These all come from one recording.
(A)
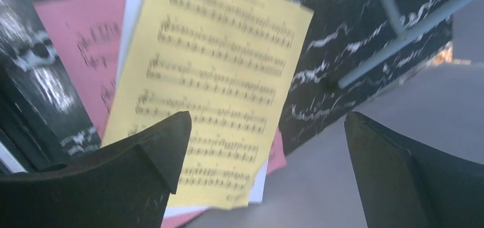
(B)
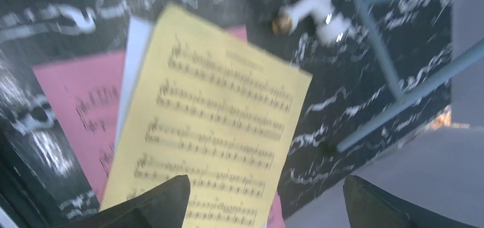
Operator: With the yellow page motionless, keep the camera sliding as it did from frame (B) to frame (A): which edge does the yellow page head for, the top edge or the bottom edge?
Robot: the top edge
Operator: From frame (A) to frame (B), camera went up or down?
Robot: up
